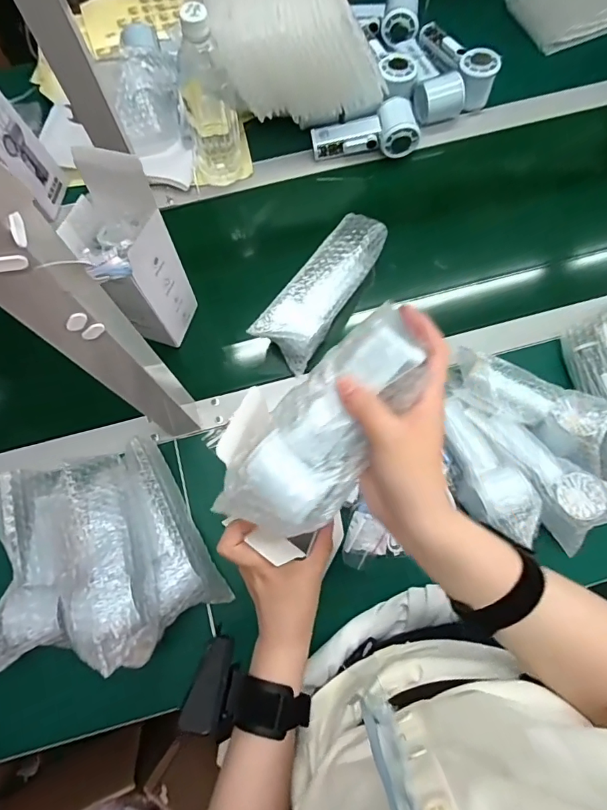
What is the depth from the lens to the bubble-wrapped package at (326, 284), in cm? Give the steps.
Opposite edges: (385, 226), (278, 349)
True size across the view ≈ 21.2 cm
Apparent size = √((385 − 278)² + (349 − 226)²) = 163 px
Focal length ≈ 460 px
Distance = focal length × true size / apparent size = 460 × 21.2 / 163 = 59.8 cm
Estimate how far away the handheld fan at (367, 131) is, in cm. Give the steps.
Opposite edges: (314, 159), (416, 119)
True size across the view ≈ 16.0 cm
Apparent size = √((416 − 314)² + (159 − 119)²) = 110 px
Distance = focal length × true size / apparent size = 460 × 16.0 / 110 = 66.9 cm
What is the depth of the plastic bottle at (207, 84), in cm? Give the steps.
Opposite edges: (191, 1), (225, 186)
True size across the view ≈ 24.1 cm
Apparent size = √((225 − 191)² + (186 − 1)²) = 188 px
Distance = focal length × true size / apparent size = 460 × 24.1 / 188 = 59.0 cm
